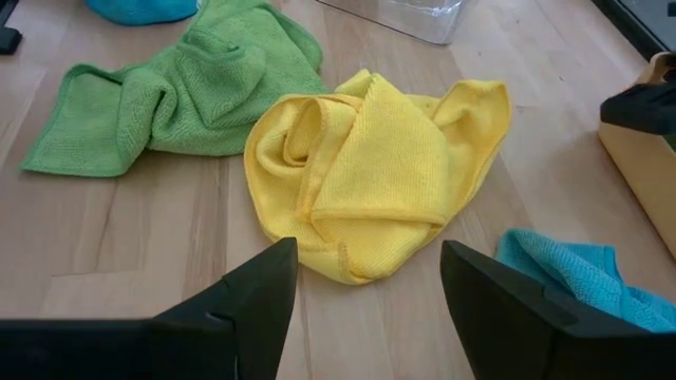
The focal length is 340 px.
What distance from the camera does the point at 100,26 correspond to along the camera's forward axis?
0.982 ft

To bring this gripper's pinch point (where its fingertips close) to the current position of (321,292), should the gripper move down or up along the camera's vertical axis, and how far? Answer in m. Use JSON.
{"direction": "down", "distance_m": 0.044}

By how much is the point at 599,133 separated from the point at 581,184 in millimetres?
76

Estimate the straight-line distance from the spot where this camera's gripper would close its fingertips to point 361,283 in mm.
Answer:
105

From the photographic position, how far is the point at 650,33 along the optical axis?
1.511 ft

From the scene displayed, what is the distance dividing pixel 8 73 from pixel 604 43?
0.648m

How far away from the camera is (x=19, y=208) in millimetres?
204

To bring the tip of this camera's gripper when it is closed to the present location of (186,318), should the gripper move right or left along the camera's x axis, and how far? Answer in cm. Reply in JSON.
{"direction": "left", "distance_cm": 3.7}

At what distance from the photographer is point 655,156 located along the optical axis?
28.2 centimetres

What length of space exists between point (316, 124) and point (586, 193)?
0.828ft

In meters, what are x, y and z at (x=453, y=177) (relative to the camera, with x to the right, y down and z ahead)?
(0.085, -0.010, 0.257)

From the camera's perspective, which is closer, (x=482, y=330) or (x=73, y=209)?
(x=482, y=330)

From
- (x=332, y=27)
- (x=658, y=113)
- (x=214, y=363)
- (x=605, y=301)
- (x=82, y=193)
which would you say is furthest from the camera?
(x=332, y=27)

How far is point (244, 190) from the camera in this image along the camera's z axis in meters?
0.239

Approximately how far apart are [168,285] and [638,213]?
0.378 meters

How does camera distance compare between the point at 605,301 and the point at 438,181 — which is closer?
the point at 605,301

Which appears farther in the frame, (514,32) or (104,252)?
(514,32)

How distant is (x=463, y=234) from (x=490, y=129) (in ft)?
0.295

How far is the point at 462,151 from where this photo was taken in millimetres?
273

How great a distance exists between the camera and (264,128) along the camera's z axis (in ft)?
0.725

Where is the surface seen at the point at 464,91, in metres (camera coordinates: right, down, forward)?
(0.094, -0.076, 0.261)

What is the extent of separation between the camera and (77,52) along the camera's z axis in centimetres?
27.9

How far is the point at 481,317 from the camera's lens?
8.1 centimetres

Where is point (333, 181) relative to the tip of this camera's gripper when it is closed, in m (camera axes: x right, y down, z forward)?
(-0.015, -0.025, 0.101)

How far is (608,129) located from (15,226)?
1.554 feet

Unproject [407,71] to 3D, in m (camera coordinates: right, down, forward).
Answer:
(0.067, -0.121, 0.345)

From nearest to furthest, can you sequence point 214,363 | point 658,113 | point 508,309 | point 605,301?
point 214,363
point 508,309
point 605,301
point 658,113
